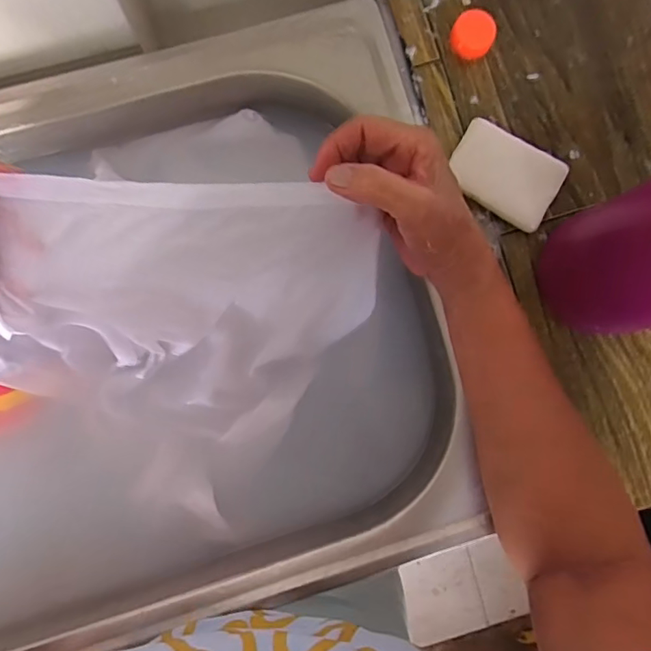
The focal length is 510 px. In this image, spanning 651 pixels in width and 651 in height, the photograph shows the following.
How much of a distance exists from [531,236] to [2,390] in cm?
41.9

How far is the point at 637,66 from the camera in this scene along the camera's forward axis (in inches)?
15.19

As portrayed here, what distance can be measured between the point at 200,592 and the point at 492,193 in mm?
346

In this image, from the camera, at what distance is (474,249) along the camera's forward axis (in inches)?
12.29

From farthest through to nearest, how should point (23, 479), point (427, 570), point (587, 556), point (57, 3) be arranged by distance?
point (427, 570) → point (23, 479) → point (57, 3) → point (587, 556)

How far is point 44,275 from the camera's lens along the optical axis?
29.1 cm

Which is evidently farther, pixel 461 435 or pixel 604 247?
pixel 461 435

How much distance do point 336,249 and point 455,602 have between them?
1080mm

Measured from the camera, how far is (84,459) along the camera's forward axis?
39.6 cm

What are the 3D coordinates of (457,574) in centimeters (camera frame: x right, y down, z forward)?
(30.3, 57.3, 117.1)

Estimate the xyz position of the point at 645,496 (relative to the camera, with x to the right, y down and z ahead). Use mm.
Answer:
(231, 123, 367)

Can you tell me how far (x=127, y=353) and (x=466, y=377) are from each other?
0.24m

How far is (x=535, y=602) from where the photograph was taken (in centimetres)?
32.2

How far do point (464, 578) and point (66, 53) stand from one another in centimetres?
121.2

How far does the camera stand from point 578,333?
371 millimetres

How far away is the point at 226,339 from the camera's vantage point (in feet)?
1.31

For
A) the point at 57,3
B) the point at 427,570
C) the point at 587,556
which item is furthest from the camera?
the point at 427,570

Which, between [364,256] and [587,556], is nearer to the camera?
[587,556]

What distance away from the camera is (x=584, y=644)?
28.0cm

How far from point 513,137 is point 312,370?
228 mm

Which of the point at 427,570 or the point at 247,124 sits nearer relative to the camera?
the point at 247,124

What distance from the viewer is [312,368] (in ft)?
1.33

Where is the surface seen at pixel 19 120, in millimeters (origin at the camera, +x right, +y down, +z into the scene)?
(-222, -148, 368)
